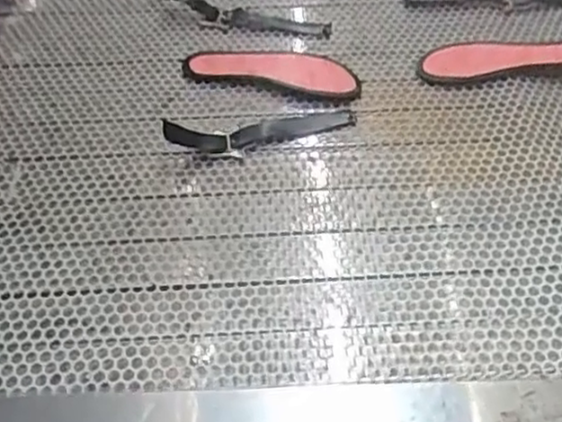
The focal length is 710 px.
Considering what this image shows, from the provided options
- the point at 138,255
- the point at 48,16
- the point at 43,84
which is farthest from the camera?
the point at 48,16

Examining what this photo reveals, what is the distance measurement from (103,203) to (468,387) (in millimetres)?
462

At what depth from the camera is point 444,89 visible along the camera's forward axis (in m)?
0.939

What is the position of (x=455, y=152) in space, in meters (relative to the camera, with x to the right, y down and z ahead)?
(0.215, -0.072, 0.878)

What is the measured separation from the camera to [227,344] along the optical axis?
720 millimetres

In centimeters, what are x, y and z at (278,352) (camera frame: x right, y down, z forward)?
(-0.3, 14.2, 71.5)

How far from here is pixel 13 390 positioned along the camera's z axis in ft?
2.272

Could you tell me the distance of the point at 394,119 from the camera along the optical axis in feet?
3.001

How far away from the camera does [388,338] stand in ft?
2.397

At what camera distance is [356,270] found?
79.5cm

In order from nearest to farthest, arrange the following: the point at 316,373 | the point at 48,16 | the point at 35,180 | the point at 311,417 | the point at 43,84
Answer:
the point at 311,417
the point at 316,373
the point at 35,180
the point at 43,84
the point at 48,16

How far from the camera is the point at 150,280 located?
77.5 cm

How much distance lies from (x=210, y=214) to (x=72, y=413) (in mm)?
288

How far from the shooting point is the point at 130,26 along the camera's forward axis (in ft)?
3.527

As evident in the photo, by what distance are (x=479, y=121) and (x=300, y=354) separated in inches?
15.73

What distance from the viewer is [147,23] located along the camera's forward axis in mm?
1075

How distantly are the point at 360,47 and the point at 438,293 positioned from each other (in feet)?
1.341

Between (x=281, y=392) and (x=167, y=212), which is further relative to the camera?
(x=167, y=212)

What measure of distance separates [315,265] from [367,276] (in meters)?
0.059

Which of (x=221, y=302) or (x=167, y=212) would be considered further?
(x=167, y=212)

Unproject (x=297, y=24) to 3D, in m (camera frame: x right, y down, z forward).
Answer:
(0.024, -0.270, 1.044)

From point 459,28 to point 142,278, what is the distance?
0.580 meters

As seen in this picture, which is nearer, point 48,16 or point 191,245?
point 191,245
